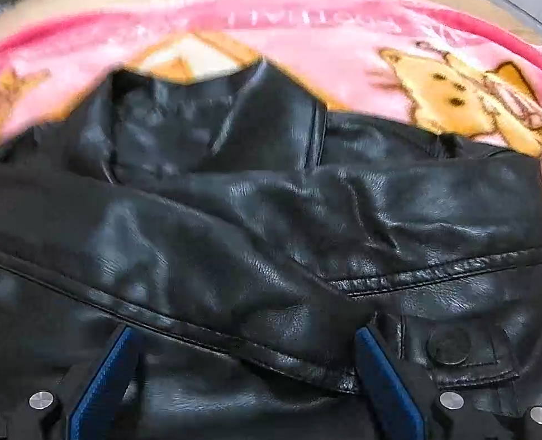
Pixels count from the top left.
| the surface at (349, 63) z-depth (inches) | 11.5 |
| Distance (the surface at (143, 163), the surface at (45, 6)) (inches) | 43.9 |
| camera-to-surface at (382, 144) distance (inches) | 7.6 |
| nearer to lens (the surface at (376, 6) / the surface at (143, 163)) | surface at (143, 163) |
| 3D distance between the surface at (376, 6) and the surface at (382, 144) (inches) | 14.6 |
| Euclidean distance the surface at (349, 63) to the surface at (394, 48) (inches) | 3.2 |
